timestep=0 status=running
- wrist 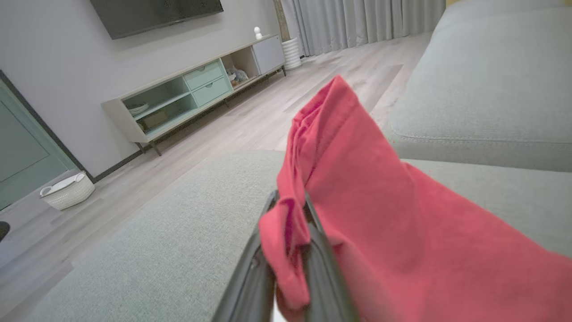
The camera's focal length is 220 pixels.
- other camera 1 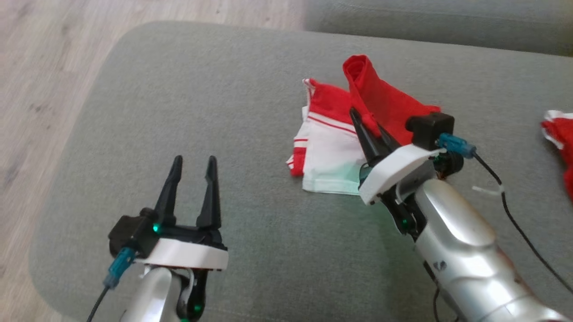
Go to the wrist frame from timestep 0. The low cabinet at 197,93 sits 1.9 metres from the camera.
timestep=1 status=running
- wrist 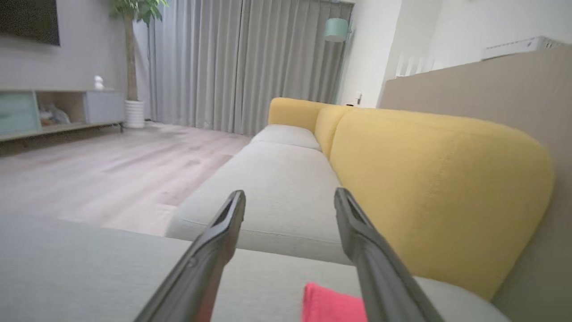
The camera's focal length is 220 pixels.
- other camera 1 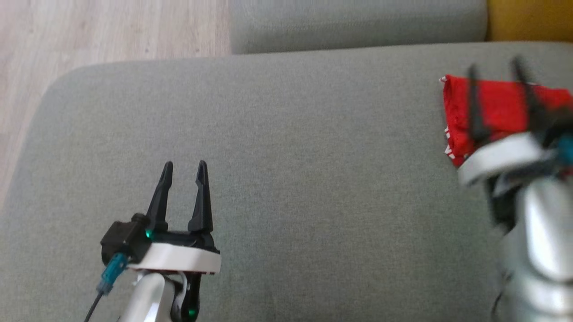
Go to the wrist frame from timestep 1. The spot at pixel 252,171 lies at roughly 0.9 metres from the camera.
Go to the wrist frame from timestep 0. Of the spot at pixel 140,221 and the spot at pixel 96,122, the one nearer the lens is the spot at pixel 140,221.
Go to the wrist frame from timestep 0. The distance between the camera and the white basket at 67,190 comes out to 1.5 metres.
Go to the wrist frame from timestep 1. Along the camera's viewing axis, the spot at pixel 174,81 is 3.4 metres out.
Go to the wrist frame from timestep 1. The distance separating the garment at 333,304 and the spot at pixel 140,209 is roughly 1.2 metres.
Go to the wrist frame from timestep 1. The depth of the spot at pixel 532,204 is 0.4 metres.
